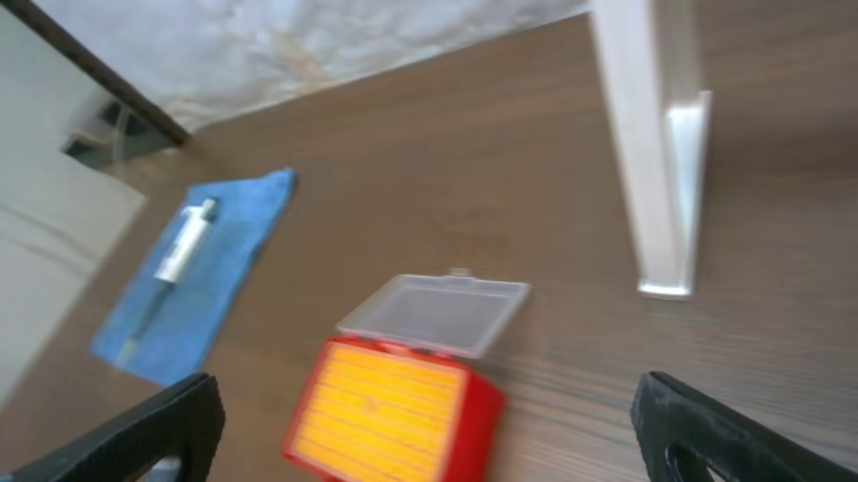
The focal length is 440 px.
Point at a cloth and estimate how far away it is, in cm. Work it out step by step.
Position in the image: (174, 347)
Edge pixels: (134, 373), (254, 179)
Size in pixels = √((254 − 134)² + (373 − 179)²) = 228 px
Physical size ≈ 30.4 cm
Distance = focal length × physical size / size in pixels = 440 × 30.4 / 228 = 58.7 cm
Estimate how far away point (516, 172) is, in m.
0.394
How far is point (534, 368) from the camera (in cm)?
29.3
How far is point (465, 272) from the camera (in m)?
0.362
